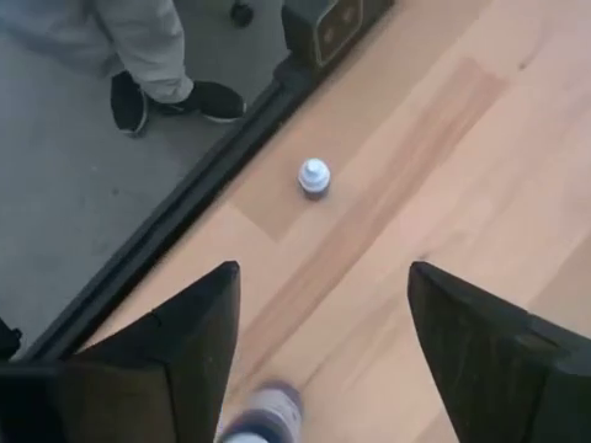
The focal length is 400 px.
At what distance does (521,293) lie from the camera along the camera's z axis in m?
0.243

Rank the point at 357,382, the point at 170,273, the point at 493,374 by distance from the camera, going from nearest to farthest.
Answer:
the point at 493,374 → the point at 357,382 → the point at 170,273

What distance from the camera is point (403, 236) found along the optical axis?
0.834ft

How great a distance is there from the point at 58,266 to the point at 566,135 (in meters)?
1.178

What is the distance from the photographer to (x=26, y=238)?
3.605 feet

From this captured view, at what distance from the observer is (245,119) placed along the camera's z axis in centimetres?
27.3

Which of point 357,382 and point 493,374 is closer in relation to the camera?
point 493,374

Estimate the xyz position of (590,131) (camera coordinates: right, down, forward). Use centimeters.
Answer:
(18.7, -5.7, 25.7)

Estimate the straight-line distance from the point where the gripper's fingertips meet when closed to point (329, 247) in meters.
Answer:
0.148

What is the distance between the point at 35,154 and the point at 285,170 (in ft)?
3.847

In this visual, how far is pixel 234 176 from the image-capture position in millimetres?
270

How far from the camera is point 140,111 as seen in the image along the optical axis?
106.3 centimetres

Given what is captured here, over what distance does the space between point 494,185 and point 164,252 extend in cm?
21.9

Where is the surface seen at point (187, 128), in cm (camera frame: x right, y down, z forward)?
(-30.1, -25.9, 110.2)

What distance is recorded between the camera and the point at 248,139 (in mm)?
270

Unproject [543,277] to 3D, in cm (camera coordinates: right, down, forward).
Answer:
(14.9, 3.4, 24.4)

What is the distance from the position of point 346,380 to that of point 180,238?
5.52 inches

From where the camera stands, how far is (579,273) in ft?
0.796

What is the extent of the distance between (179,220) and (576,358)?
236 mm

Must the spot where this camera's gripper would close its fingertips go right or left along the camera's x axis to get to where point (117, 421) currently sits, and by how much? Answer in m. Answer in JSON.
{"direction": "left", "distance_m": 0.027}

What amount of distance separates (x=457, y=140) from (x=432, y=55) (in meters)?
0.063

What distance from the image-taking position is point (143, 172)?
1.096 m

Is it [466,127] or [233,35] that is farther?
[233,35]

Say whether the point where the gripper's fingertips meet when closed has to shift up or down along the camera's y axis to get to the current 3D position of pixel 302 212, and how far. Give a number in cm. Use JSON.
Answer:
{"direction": "up", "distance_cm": 2.5}

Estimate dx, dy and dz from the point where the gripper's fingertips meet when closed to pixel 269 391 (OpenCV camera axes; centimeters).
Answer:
(-2.3, 8.4, 12.9)

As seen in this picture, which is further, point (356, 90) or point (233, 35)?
point (233, 35)

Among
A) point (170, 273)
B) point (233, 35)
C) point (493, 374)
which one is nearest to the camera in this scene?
point (493, 374)
